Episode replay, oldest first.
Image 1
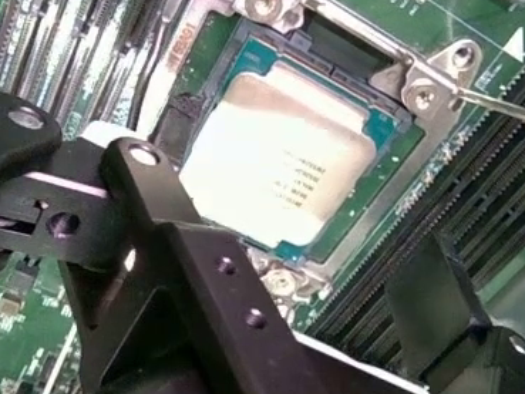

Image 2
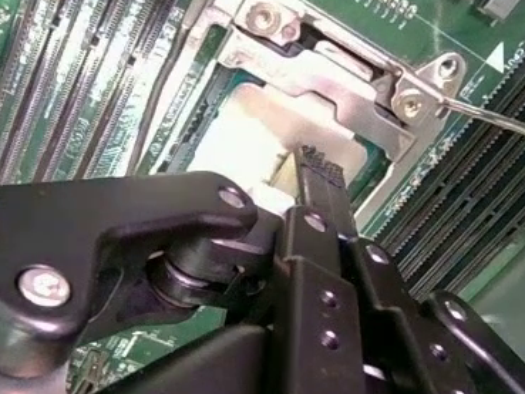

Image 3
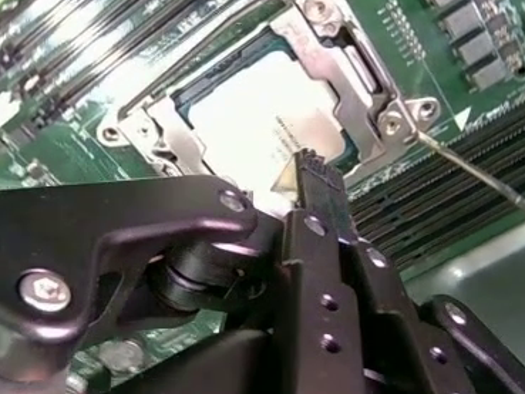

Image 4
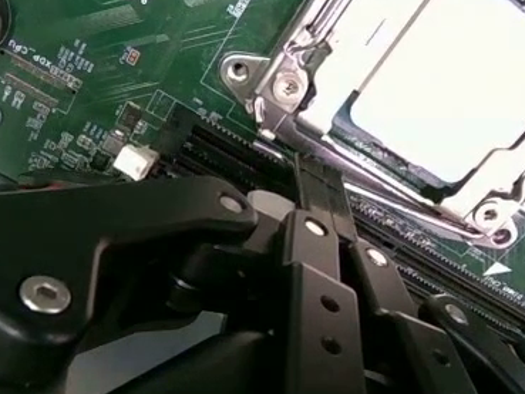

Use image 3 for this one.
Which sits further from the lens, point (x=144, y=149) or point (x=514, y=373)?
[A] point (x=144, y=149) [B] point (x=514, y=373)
[A] point (x=144, y=149)
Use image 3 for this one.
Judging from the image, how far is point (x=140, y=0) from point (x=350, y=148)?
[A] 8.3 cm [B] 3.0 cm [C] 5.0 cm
[A] 8.3 cm
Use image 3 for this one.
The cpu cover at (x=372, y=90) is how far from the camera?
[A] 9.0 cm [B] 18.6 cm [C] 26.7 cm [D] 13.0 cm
[B] 18.6 cm
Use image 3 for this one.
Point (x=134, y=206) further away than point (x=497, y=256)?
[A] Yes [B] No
[B] No
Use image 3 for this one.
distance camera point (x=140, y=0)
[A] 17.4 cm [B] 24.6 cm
[A] 17.4 cm
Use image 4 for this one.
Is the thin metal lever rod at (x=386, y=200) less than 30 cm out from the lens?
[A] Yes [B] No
[A] Yes
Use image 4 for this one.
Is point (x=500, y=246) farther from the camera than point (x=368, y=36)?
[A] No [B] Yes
[B] Yes
